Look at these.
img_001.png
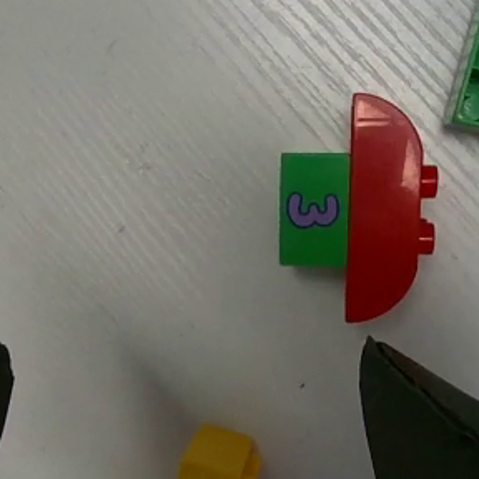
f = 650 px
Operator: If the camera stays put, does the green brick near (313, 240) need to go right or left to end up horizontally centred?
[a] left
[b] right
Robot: a
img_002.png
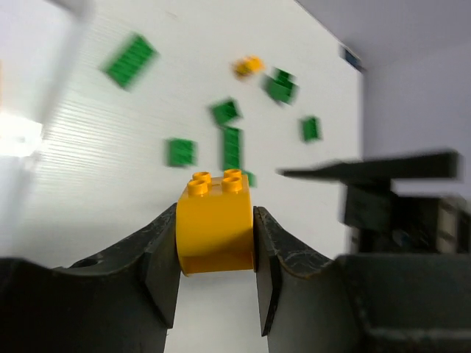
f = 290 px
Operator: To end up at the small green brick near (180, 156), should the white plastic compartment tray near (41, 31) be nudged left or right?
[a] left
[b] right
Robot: b
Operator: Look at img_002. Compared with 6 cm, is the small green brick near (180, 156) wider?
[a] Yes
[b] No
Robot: b
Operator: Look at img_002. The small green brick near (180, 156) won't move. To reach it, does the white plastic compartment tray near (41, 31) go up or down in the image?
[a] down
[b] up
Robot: a
